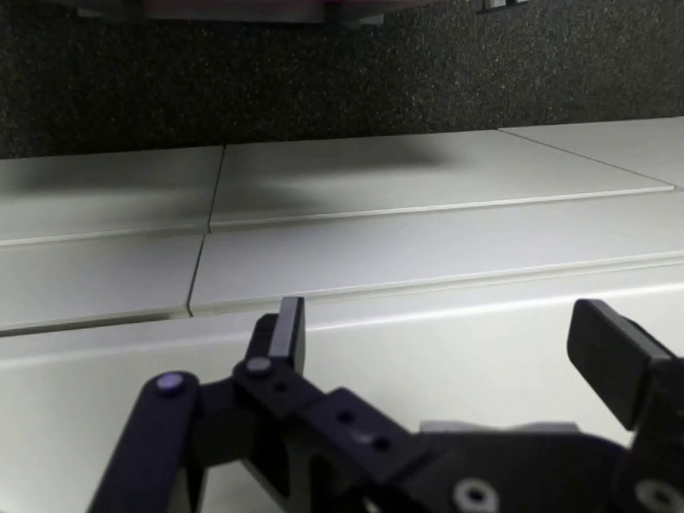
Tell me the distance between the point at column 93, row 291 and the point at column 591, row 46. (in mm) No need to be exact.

1244 mm

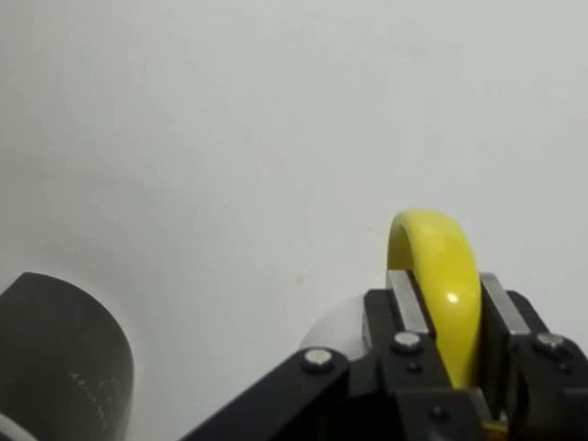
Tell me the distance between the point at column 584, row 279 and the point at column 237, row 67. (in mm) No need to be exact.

176 mm

